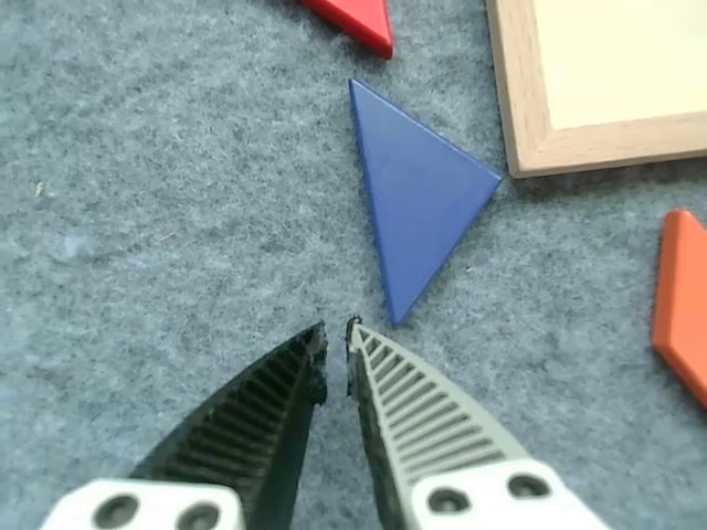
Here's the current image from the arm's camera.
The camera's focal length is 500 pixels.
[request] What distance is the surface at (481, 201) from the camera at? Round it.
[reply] 12 cm
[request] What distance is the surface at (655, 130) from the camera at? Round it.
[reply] 12 cm
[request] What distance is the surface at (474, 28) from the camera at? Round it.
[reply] 14 cm
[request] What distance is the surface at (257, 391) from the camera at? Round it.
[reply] 10 cm
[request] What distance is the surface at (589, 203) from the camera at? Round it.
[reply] 13 cm
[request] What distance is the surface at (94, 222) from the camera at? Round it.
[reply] 14 cm
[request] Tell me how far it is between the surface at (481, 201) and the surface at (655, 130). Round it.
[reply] 5 cm
